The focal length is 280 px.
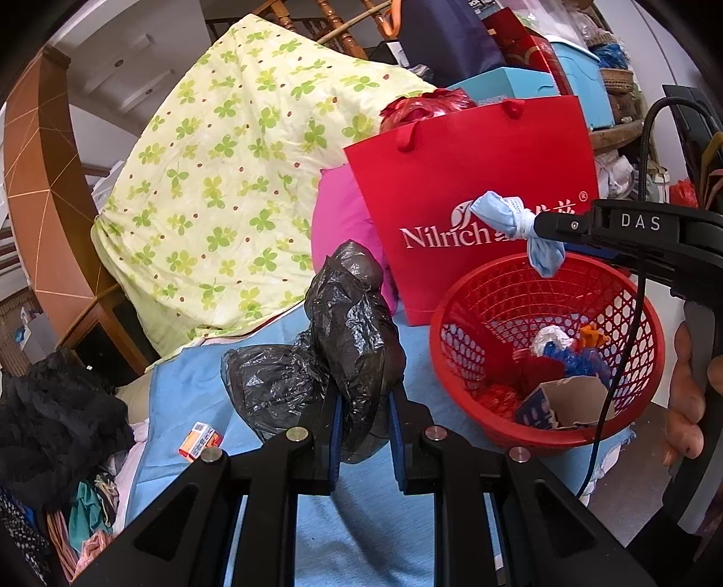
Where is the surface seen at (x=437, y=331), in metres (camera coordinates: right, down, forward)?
(0.073, 0.021, 0.258)

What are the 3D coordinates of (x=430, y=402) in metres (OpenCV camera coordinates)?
(0.094, 0.126, 0.353)

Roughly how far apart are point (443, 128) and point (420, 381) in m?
0.341

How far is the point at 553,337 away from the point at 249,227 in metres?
1.090

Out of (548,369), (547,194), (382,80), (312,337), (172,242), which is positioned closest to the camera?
(312,337)

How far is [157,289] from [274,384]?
1116 millimetres

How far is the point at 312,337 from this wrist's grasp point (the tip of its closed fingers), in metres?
0.035

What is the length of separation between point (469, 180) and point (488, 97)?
400mm

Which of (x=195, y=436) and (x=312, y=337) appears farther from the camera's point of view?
(x=195, y=436)

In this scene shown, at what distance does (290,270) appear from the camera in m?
1.022

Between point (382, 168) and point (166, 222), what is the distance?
1.056m

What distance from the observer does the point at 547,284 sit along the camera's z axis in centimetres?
29.5

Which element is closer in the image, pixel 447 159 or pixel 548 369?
pixel 548 369

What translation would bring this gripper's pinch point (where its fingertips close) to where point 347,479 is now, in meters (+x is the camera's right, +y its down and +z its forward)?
(-0.016, 0.177, 0.168)

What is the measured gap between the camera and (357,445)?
107 mm

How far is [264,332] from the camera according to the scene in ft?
2.719

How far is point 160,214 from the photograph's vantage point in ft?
2.992

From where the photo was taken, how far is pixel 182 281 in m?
0.961

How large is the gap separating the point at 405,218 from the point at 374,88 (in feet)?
1.662

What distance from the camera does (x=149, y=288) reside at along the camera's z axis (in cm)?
88.6

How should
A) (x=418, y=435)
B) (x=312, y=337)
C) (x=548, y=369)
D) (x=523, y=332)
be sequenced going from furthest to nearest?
1. (x=523, y=332)
2. (x=548, y=369)
3. (x=312, y=337)
4. (x=418, y=435)

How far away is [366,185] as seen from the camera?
37.1 cm

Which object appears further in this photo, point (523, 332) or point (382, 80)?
point (382, 80)

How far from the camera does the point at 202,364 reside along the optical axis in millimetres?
734

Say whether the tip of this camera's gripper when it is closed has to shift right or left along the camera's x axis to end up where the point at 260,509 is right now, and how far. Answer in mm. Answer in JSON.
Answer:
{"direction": "left", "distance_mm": 22}

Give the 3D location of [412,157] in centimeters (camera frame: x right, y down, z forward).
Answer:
(6.3, -18.6, 29.9)

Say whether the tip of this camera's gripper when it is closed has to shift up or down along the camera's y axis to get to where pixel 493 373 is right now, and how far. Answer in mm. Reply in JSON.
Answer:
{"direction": "down", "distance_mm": 36}
